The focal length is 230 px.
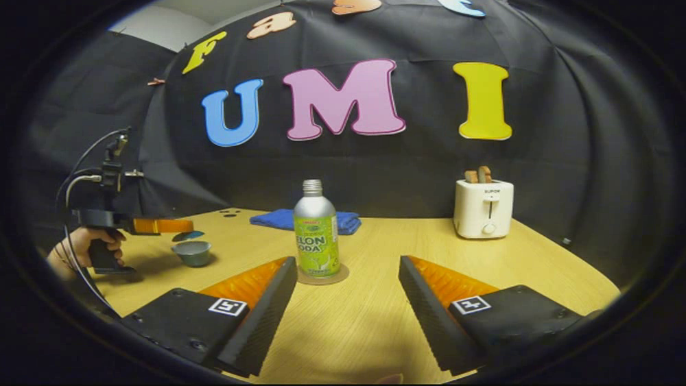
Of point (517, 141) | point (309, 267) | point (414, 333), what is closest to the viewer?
point (414, 333)

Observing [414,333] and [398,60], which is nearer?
[414,333]

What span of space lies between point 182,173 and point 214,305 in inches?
31.45

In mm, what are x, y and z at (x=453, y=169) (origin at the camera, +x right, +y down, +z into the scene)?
(312, -71, 557)

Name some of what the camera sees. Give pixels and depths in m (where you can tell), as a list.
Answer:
- white toaster (484, 208): 0.372 m
- table (352, 332): 0.176 m
- water bottle (317, 230)
- coaster (319, 281)
- open teacup (193, 254)

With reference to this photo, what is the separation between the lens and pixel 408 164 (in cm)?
58.9

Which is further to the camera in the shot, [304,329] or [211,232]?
[211,232]

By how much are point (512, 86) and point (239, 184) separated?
0.993m

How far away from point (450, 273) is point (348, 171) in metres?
0.547

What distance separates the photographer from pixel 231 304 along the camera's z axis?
69 millimetres

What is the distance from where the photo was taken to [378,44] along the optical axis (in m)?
0.505

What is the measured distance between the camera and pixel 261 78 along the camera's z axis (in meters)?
0.614

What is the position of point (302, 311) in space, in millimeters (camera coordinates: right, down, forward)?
(-46, 153, 210)

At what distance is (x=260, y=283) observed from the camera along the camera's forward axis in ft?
0.333

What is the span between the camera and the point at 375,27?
48.2 centimetres

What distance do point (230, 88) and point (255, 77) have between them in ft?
0.329

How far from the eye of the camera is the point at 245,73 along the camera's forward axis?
2.022ft

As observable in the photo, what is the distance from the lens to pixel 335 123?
1.968 feet
